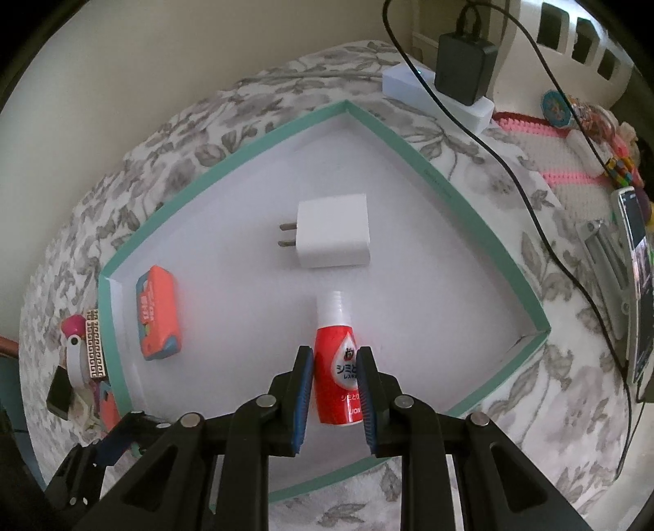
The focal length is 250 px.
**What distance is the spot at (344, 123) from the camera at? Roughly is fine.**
about 0.19 m

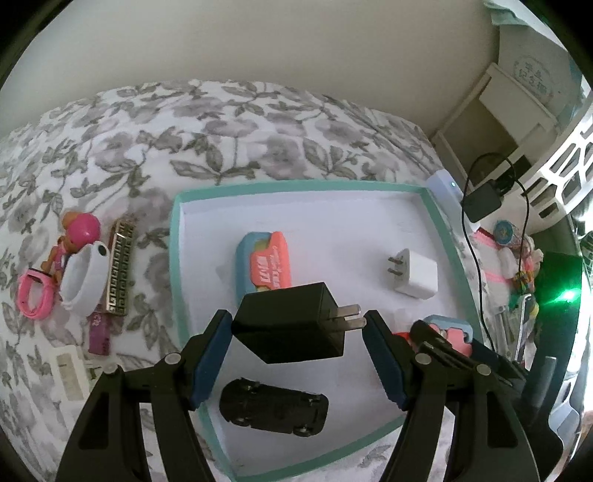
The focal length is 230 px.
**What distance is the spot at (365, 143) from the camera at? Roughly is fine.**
about 0.31 m

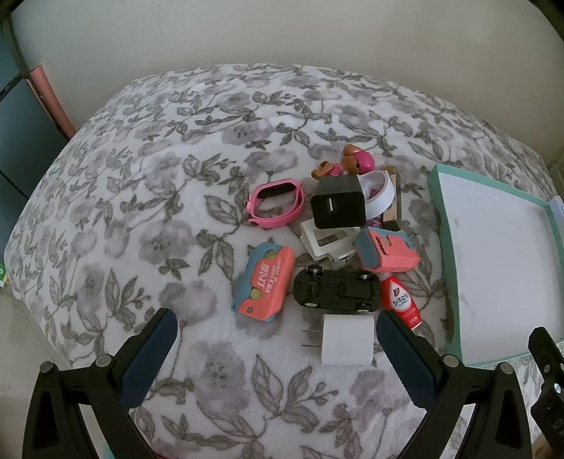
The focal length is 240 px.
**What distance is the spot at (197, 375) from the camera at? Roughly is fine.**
about 0.18 m

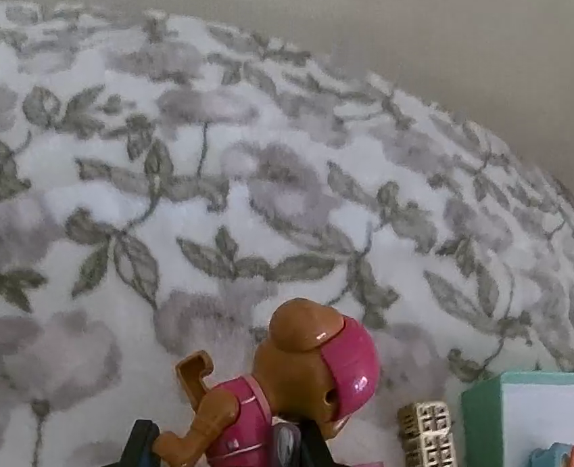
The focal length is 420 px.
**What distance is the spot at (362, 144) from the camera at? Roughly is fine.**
about 0.30 m

